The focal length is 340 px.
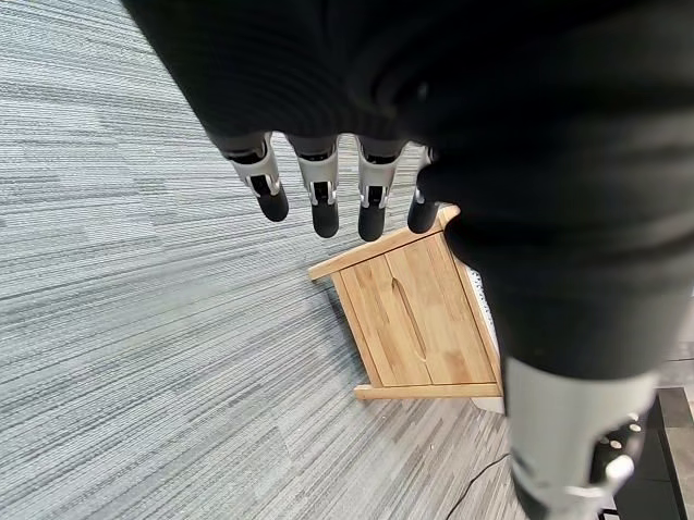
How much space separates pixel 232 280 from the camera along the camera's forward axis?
0.70 metres

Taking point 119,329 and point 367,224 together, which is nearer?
point 367,224

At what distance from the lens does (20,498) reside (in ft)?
1.33

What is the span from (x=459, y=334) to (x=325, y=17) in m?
0.63

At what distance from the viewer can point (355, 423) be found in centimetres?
82.4

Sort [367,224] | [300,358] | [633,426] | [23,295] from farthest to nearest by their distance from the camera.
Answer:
[300,358] → [23,295] → [367,224] → [633,426]

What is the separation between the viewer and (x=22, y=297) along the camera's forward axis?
1.523 feet

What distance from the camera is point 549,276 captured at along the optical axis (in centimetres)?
5.0

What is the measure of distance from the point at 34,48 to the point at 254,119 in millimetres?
732

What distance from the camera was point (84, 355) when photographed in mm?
492

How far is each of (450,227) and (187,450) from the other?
64.9 centimetres

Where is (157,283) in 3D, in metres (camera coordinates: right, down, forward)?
(-0.326, 0.042, 0.591)

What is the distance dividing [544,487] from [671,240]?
0.06 metres

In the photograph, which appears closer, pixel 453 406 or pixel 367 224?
pixel 367 224

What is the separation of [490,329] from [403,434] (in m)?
0.53

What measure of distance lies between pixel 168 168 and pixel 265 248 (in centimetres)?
24.2

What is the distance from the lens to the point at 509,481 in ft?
4.49

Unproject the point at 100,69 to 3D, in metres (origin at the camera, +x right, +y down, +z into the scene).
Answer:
(-0.428, -0.332, 0.617)

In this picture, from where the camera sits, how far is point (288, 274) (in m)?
0.80

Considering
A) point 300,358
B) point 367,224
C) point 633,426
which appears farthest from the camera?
point 300,358

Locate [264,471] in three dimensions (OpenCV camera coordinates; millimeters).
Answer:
(-158, 406, 629)

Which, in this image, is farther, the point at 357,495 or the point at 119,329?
the point at 357,495

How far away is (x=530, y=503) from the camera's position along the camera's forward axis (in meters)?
0.07
